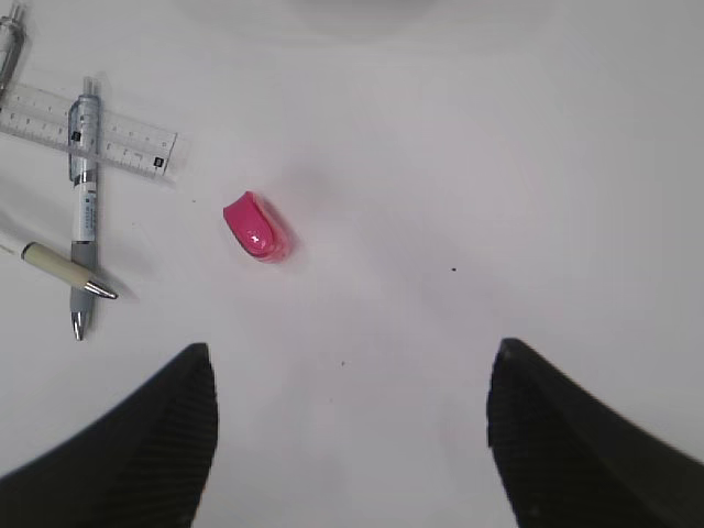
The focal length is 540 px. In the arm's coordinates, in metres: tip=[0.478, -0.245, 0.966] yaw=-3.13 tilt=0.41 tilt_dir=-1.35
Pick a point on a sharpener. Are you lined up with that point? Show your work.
Sharpener: at (256, 228)
Spot straight below the gripper: (371, 278)
Gap right in the picture ≈ -0.057 m
Gap up in the picture ≈ 0.029 m
Picture right, in the arm's axes = (cos(yaw), sin(yaw)) = (cos(-3.13), sin(-3.13)) = (-1.000, -0.012)
Picture up, in the arm's axes = (-sin(yaw), cos(yaw)) = (0.012, -1.000)
Move = gap right · picture right + gap up · picture up = -0.057 · (-1.000, -0.012) + 0.029 · (0.012, -1.000) = (0.057, -0.028) m
New position = tip + move = (0.478, -0.245) + (0.057, -0.028) = (0.535, -0.273) m
Length of the move = √(0.057² + (-0.028)²) = 0.064 m
Lined up (within 0.02 m)? 0.064 ≥ 0.02, so no
